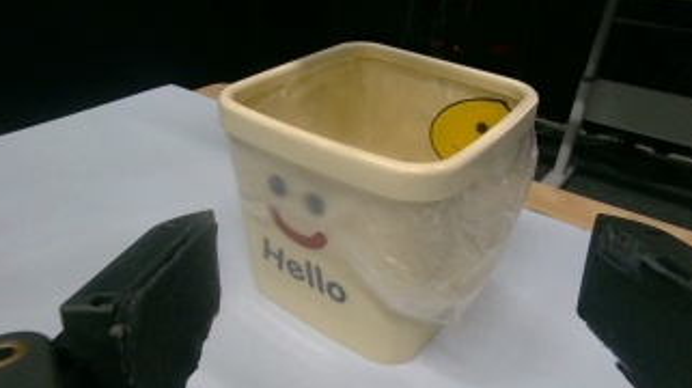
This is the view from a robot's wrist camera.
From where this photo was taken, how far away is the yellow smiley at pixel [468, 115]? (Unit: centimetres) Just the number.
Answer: 33.6
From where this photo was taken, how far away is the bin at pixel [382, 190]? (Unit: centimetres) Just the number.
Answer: 21.8
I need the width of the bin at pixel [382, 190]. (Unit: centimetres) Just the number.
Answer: 16.5
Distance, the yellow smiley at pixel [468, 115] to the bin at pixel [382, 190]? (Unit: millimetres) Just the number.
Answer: 150
